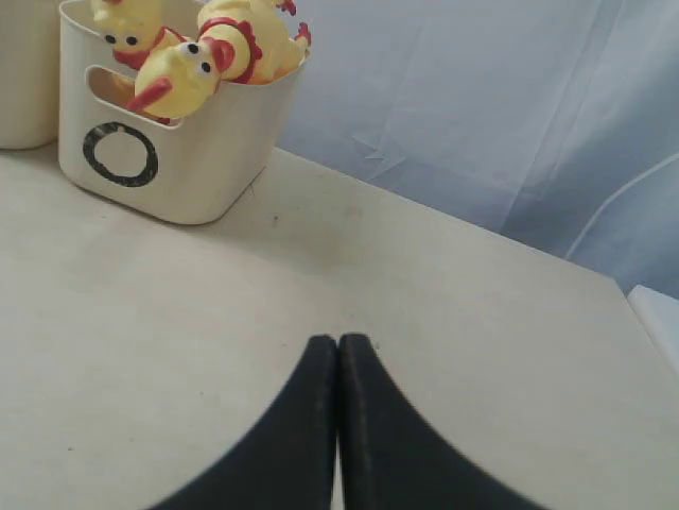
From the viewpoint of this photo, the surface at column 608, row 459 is 40.6 centimetres away.
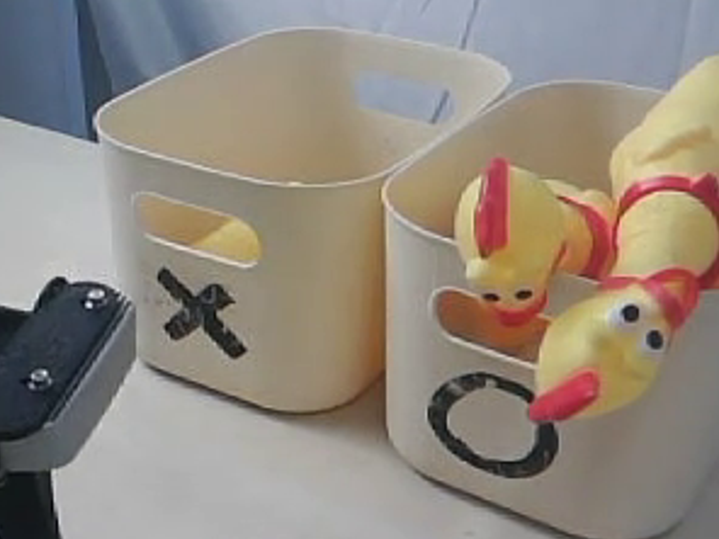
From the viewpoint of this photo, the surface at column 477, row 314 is 54.1 centimetres away.
